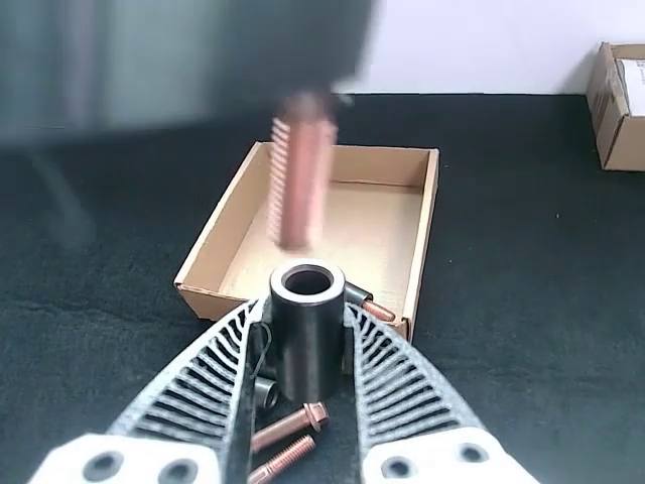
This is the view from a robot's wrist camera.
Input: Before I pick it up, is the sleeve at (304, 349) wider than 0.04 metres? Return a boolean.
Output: false
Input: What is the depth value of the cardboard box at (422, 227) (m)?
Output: 0.303 metres
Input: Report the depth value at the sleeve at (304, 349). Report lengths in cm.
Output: 11.8 centimetres
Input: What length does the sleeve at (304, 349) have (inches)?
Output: 1.7 inches
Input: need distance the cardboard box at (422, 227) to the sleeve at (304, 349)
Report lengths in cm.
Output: 20.0 centimetres
